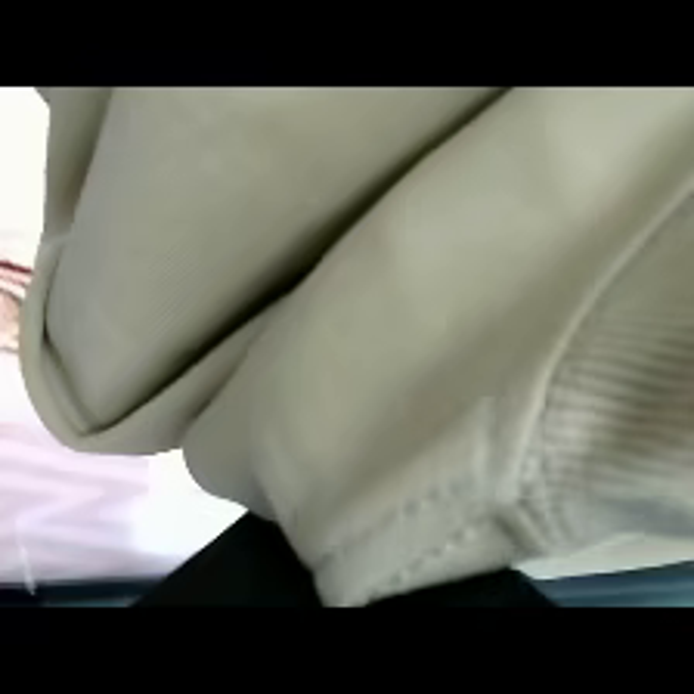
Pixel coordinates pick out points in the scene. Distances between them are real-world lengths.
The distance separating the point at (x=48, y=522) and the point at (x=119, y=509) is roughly 1.9 cm.
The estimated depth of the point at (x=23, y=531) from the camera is 20.3 cm.
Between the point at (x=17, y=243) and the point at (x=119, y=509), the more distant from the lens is the point at (x=119, y=509).
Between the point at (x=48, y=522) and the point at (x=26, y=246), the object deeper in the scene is the point at (x=48, y=522).
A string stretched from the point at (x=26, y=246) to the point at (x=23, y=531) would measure 8.1 cm.
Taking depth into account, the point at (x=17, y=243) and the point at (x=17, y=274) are 0.7 cm apart.
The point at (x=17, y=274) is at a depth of 17.2 cm.
